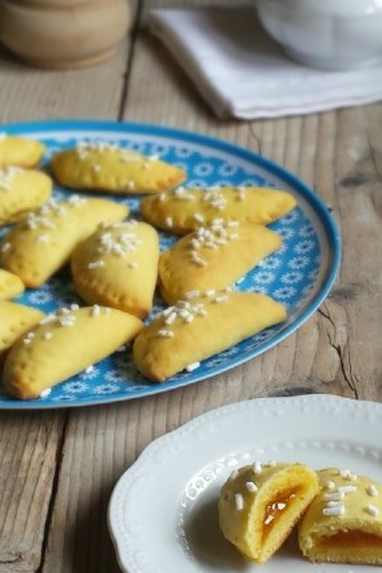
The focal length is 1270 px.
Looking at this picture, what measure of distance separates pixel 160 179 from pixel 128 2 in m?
0.54

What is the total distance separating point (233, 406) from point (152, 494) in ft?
0.33

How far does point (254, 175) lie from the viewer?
1225mm

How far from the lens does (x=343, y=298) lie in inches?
41.4

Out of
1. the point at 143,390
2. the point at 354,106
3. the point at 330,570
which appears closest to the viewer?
the point at 330,570

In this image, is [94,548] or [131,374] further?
[131,374]

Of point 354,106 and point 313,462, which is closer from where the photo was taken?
point 313,462

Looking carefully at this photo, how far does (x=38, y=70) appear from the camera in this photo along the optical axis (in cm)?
149

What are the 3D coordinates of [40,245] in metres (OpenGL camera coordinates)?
(-0.13, 0.04, -1.08)

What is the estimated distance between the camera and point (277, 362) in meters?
0.98

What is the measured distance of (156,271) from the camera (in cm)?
106

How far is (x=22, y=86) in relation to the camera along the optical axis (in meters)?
1.46

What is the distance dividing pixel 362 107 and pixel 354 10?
4.2 inches

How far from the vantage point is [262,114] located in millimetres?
1357

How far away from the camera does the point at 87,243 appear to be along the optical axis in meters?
1.08

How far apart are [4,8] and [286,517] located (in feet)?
2.87

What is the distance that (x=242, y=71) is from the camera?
143 centimetres

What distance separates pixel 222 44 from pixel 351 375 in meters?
0.66

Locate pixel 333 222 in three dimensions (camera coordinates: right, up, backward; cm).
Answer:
(13, 6, -112)

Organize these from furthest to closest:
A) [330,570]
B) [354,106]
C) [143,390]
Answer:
[354,106], [143,390], [330,570]

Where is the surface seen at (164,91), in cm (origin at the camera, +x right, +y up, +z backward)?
(-3, 22, -143)

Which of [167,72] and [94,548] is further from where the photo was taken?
[167,72]

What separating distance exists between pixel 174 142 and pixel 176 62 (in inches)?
9.6
